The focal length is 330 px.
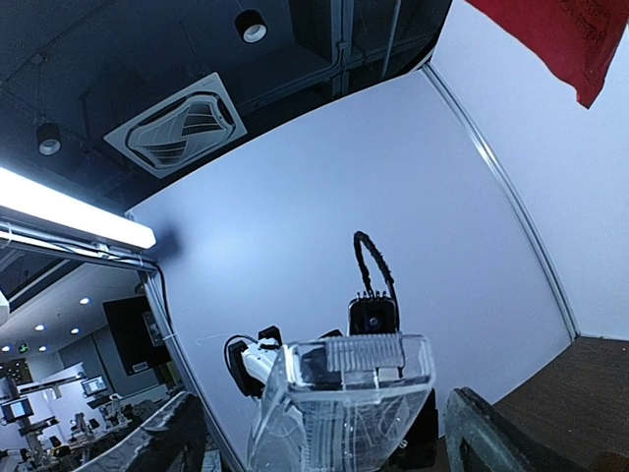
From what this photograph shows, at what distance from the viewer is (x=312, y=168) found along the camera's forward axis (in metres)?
0.875

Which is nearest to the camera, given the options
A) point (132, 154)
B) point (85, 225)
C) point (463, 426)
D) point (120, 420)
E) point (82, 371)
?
point (463, 426)

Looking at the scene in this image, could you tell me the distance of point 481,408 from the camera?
7.3 centimetres

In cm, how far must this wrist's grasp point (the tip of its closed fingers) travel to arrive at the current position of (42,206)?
53.9

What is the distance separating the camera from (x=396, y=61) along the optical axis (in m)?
3.194

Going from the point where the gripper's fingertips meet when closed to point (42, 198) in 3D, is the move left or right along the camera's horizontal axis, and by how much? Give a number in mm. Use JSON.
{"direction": "left", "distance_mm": 436}

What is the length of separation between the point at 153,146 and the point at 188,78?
0.580m

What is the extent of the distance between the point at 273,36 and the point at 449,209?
236.1 cm

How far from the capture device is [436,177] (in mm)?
861

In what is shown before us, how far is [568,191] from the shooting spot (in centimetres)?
62.2

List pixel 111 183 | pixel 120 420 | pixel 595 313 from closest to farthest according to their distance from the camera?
pixel 595 313, pixel 111 183, pixel 120 420

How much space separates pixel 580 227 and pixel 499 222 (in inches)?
9.50

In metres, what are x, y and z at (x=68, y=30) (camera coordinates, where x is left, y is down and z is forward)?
(1.537, -1.240, 1.375)

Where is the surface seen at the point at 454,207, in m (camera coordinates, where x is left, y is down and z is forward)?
(-0.362, -0.068, 0.844)

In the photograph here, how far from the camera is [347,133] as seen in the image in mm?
891

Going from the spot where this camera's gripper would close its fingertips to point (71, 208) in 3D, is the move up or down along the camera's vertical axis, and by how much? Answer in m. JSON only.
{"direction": "up", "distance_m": 0.098}

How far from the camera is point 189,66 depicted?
2.241m

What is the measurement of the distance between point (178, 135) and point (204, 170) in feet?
5.629

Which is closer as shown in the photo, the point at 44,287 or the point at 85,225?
the point at 85,225

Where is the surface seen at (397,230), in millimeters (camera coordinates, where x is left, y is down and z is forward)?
(-199, -8, 837)

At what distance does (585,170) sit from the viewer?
547mm

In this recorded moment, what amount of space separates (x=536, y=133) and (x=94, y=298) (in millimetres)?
4762

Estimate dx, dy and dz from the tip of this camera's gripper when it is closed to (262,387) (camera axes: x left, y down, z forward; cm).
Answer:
(9.9, 21.1, 43.7)

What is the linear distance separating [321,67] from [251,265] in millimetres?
2530

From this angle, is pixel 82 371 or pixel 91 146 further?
pixel 82 371

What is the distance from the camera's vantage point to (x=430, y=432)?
225 millimetres
